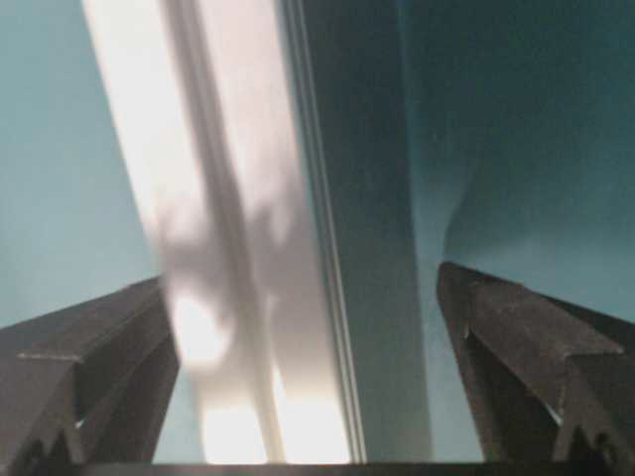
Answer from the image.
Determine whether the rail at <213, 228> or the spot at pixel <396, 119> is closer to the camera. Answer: The rail at <213, 228>, it seems.
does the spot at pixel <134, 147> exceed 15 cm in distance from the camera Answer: no
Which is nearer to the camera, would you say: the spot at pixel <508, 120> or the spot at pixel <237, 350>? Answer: That would be the spot at pixel <237, 350>.
